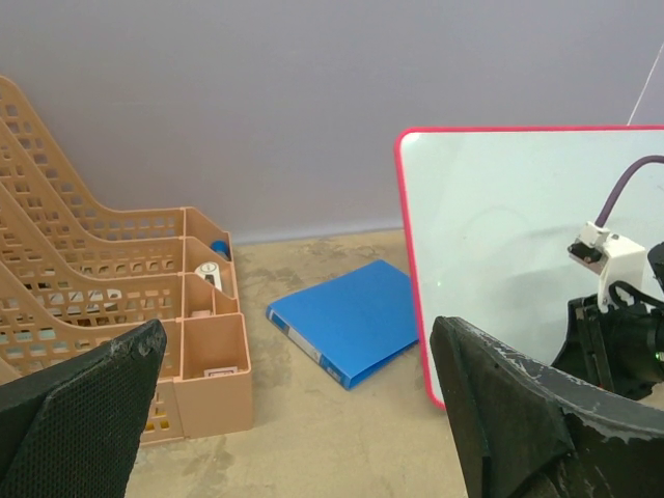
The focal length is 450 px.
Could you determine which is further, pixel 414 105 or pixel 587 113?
pixel 587 113

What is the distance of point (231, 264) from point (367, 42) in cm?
37.0

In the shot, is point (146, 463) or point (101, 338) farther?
point (101, 338)

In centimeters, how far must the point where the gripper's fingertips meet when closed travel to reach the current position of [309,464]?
34.0

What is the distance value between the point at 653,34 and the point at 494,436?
97.3cm

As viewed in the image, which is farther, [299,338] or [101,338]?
[299,338]

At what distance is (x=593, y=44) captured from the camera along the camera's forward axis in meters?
0.763

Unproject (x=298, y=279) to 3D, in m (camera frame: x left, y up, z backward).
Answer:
(0.051, -0.046, -0.674)

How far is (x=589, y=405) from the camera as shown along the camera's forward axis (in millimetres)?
76

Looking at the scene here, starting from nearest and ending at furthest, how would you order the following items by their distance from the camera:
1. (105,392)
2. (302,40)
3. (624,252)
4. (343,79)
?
(105,392) → (624,252) → (302,40) → (343,79)

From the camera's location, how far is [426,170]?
0.472 m

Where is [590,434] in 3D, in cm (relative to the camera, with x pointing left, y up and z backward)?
(-3.7, -2.7, -6.4)

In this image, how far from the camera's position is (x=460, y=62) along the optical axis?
27.61 inches

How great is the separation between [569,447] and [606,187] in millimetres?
564

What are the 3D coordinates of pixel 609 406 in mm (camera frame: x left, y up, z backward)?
(-50, -28, -79)

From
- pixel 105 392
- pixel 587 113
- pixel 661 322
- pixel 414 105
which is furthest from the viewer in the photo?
pixel 587 113

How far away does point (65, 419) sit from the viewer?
0.086 meters

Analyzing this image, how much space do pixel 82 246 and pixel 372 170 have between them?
454mm

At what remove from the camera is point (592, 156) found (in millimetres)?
542

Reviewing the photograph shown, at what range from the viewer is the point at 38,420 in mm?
79

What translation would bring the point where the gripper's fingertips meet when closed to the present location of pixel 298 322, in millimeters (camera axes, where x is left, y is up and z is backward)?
(35, -67, -425)

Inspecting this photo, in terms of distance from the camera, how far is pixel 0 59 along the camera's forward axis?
511 millimetres

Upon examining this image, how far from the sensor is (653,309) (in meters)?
0.376

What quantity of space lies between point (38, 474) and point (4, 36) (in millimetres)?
599

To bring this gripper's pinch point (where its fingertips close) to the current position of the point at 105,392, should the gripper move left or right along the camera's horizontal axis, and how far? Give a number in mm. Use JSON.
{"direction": "left", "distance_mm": 44}

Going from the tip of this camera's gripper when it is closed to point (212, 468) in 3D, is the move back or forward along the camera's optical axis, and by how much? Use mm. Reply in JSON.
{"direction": "forward", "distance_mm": 273}

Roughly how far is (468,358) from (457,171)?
15.50 inches
